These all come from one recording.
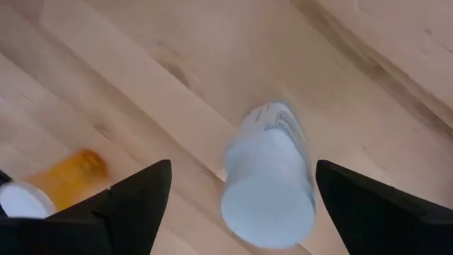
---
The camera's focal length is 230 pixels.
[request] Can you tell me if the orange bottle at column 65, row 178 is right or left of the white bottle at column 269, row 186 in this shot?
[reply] left
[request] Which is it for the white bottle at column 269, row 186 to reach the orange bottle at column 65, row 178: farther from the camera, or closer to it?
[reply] farther
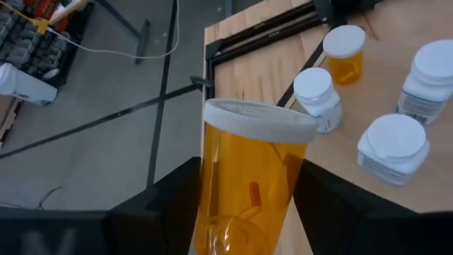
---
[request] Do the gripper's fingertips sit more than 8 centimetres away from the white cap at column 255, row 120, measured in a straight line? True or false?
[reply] false
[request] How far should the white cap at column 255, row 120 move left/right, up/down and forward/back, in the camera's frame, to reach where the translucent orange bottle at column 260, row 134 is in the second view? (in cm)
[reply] right 0.2 centimetres / down 0.4 centimetres / forward 0.1 centimetres
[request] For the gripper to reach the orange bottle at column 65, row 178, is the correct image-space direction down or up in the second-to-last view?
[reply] down
